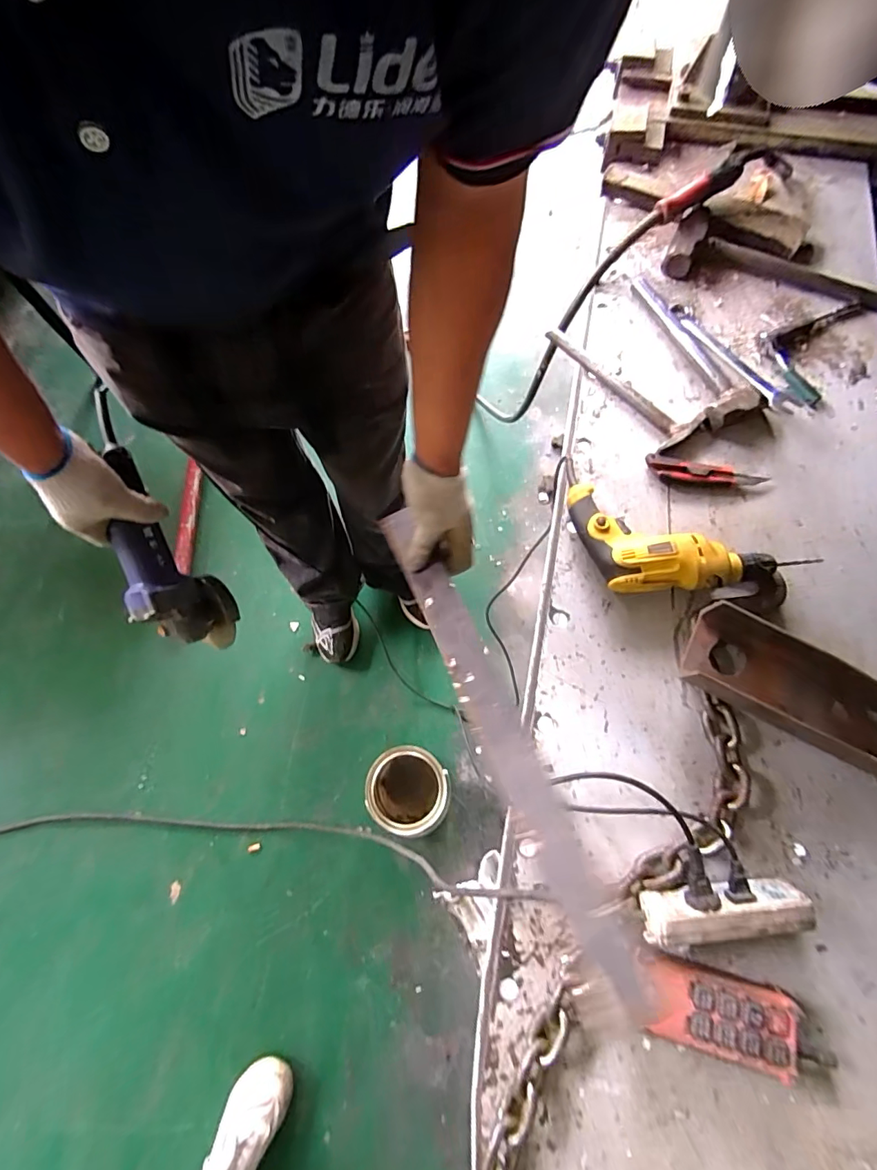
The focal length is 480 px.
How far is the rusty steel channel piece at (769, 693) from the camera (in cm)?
60.3
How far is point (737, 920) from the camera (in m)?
0.508
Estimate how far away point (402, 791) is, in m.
0.959
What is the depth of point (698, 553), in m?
0.639
